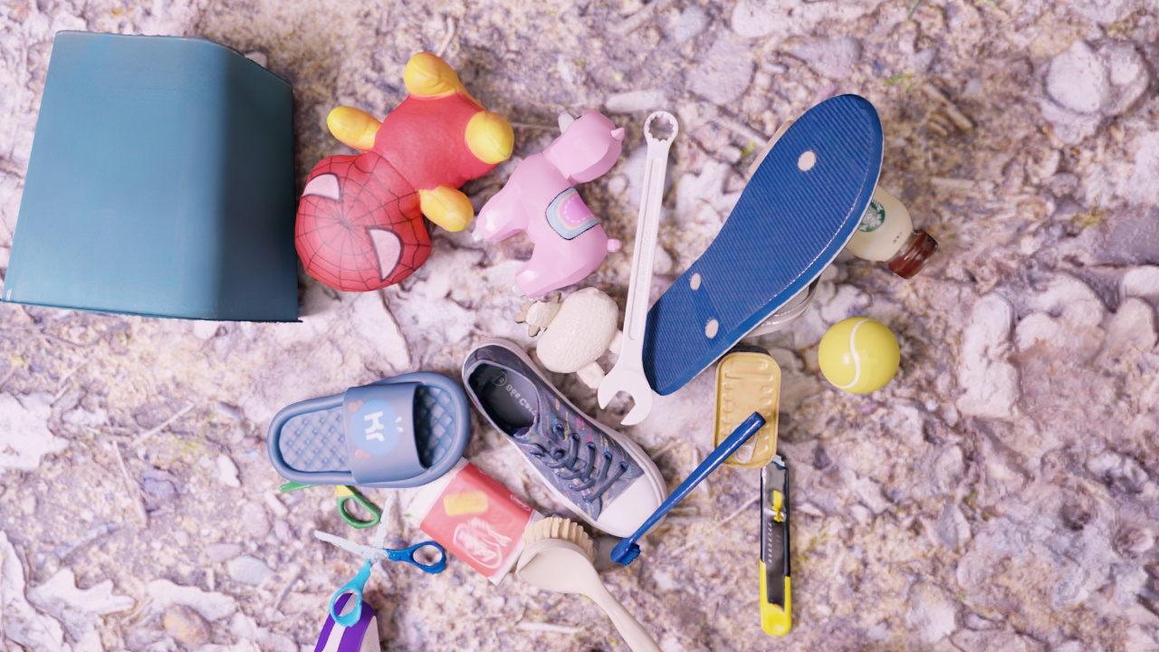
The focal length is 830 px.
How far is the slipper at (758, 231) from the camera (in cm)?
66.2
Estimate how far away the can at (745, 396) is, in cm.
72.2
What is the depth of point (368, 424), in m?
0.729
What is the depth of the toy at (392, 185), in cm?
72.1
